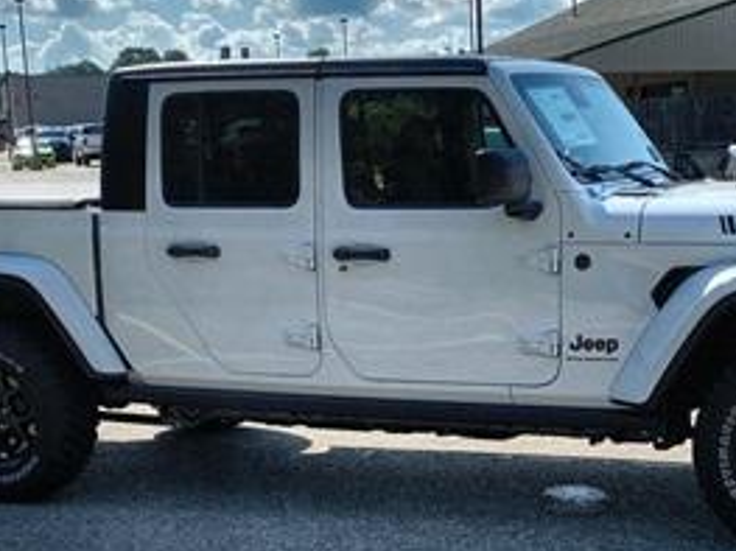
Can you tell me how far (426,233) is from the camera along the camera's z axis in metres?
5.77

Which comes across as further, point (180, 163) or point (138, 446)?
point (138, 446)

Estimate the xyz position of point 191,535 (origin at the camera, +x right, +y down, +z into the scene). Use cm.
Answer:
(-75, 112, 605)

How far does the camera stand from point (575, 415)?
5567mm

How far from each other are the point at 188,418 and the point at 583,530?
1981 millimetres

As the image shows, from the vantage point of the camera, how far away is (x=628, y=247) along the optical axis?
543 cm

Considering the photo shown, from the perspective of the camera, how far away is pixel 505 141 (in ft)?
18.6

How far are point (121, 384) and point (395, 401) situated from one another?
4.41ft

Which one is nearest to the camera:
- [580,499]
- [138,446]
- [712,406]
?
[712,406]

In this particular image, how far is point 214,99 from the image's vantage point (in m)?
6.25

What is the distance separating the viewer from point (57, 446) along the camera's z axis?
653cm

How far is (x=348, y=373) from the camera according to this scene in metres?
6.00

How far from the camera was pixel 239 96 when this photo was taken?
6214 mm

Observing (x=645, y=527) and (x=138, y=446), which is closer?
(x=645, y=527)

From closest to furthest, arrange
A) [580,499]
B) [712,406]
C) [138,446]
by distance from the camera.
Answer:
[712,406], [580,499], [138,446]

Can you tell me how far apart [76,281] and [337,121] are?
4.70ft

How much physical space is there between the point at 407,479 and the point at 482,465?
44 cm

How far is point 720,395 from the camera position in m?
5.26

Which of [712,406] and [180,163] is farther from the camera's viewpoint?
[180,163]

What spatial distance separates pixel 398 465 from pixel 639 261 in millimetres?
2224

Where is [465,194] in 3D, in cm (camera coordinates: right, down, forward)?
(40, -32, 575)

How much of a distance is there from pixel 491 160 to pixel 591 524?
65.0 inches

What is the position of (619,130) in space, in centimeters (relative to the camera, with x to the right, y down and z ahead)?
(113, -65, 635)
